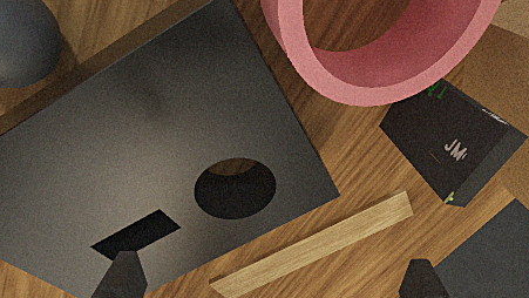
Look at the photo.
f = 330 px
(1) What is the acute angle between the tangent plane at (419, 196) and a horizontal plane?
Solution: About 0 deg.
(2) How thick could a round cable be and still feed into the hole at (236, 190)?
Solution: About 4.5 cm.
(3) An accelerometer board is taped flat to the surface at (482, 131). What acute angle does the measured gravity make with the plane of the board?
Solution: About 0 deg.
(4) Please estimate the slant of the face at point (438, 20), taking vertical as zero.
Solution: About 0 deg.
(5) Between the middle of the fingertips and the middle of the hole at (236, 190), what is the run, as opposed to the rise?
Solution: About 2.2 cm.
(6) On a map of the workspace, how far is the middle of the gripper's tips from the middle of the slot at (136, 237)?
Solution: About 8.1 cm.
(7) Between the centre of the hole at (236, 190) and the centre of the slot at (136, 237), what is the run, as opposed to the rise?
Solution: About 6.4 cm.
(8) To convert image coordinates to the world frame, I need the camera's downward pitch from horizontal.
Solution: About 54 deg.
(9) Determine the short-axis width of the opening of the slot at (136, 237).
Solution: About 1.9 cm.
